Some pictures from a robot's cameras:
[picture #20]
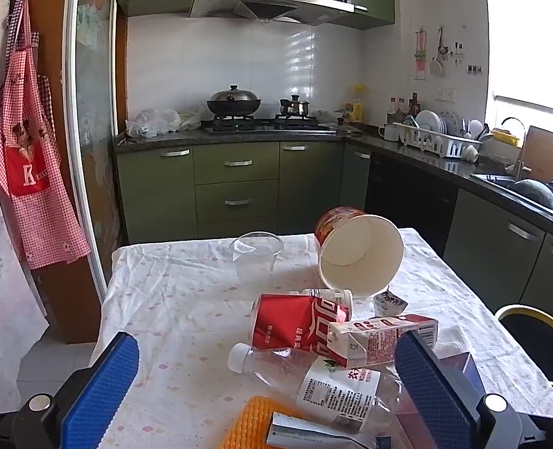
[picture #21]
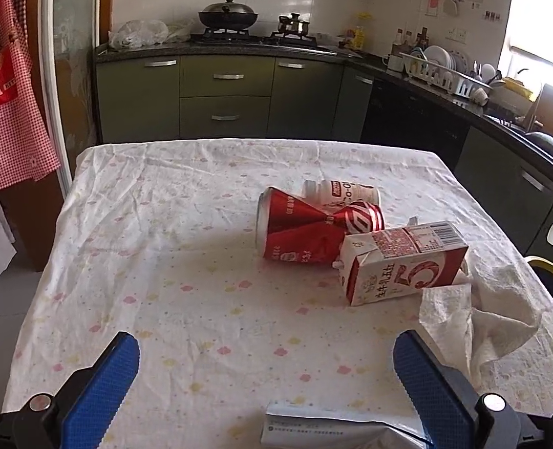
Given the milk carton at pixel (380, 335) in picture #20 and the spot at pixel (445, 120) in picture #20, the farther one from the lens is the spot at pixel (445, 120) in picture #20.
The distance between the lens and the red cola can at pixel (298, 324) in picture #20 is 34 centimetres.
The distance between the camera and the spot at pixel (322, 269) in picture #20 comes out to 48 centimetres.
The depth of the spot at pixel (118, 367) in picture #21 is 9 centimetres.
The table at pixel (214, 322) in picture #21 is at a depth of 23 centimetres.
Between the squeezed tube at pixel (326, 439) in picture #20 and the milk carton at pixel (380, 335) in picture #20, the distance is 11 centimetres.
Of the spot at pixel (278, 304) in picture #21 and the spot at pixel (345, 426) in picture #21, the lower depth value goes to the spot at pixel (345, 426) in picture #21.
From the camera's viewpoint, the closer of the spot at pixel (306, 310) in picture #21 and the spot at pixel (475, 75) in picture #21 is the spot at pixel (306, 310) in picture #21.
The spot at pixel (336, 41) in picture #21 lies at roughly 170 centimetres from the camera.
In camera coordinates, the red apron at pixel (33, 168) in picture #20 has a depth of 78 centimetres.
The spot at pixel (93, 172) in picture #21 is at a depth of 36 centimetres.
